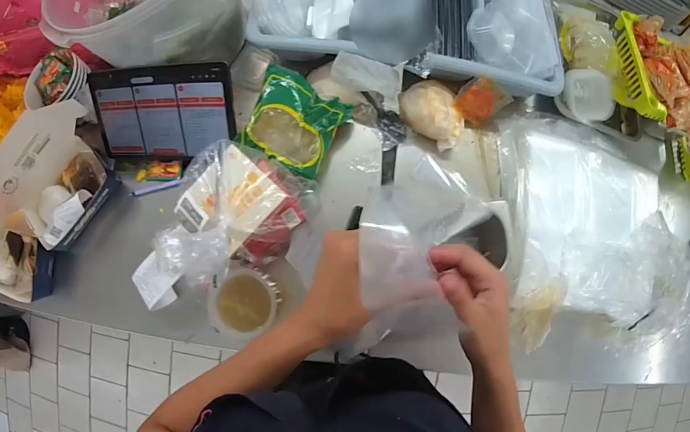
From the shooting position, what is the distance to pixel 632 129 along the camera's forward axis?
0.610m

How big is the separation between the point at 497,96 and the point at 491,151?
9.5 cm

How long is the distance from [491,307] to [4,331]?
220.0cm

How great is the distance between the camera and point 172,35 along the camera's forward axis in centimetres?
48.0

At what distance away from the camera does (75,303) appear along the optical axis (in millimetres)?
571

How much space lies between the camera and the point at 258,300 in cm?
47.7

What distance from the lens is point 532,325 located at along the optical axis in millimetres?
555

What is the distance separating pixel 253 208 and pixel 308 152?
0.144 m

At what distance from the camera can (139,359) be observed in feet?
4.607

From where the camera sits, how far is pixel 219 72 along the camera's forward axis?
0.507 meters

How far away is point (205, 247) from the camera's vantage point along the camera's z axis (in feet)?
1.357

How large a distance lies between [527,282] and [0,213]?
89.9cm

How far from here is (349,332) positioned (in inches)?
11.19

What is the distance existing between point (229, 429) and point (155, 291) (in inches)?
13.96

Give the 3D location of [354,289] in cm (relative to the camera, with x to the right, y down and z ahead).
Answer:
(0.7, 5.3, 28.2)

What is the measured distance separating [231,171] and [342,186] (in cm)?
17.4

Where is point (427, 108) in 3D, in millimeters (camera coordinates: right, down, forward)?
(127, -162, 577)

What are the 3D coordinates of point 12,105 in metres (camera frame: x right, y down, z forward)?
(-0.683, -0.256, 0.594)
